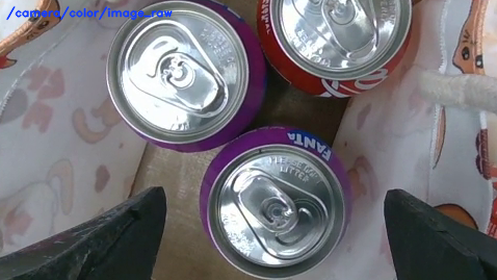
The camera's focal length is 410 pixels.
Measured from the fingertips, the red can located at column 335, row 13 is 7.0 centimetres away.
